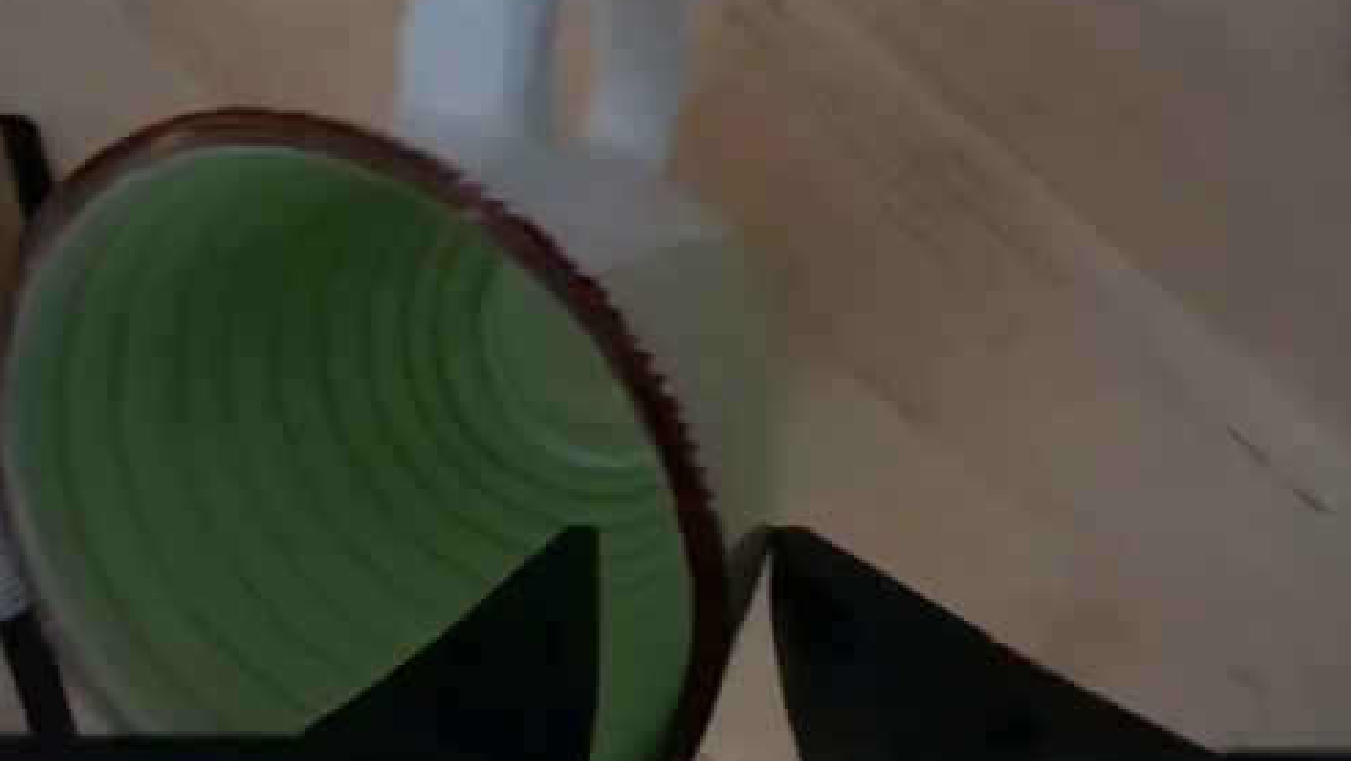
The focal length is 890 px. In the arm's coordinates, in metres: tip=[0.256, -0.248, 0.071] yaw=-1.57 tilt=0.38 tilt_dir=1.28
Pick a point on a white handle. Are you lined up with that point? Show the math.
White handle: pixel (498, 94)
Where the gripper would land: (811, 425)
Error right in the picture ~ -0.022 m
Error up in the picture ~ 0.056 m
Picture right, in the arm's axes = (cos(yaw), sin(yaw)) = (cos(-1.57), sin(-1.57)) = (0.001, -1.000)
Picture up, in the arm's axes = (-sin(yaw), cos(yaw)) = (1.000, 0.001)
Move = error right * picture right + error up * picture up = -0.022 * (0.001, -1.000) + 0.056 * (1.000, 0.001) = (0.056, 0.022) m
New position = tip + move = (0.256, -0.248) + (0.056, 0.022) = (0.312, -0.226) m
Length of the move = sqrt(0.056**2 + 0.022**2) = 0.060 m
Lined up (within 0.02 m)? 0.060 >= 0.02, so no
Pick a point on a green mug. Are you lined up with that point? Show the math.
Green mug: pixel (377, 355)
Where the gripper would land: (811, 425)
Error right in the picture ~ -0.062 m
Error up in the picture ~ 0.020 m
Picture right, in the arm's axes = (cos(yaw), sin(yaw)) = (cos(-1.57), sin(-1.57)) = (0.001, -1.000)
Picture up, in the arm's axes = (-sin(yaw), cos(yaw)) = (1.000, 0.001)
Move = error right * picture right + error up * picture up = -0.062 * (0.001, -1.000) + 0.020 * (1.000, 0.001) = (0.020, 0.062) m
New position = tip + move = (0.256, -0.248) + (0.020, 0.062) = (0.276, -0.186) m
Length of the move = sqrt(0.020**2 + 0.062**2) = 0.065 m
Lined up (within 0.02 m)? 0.065 >= 0.02, so no
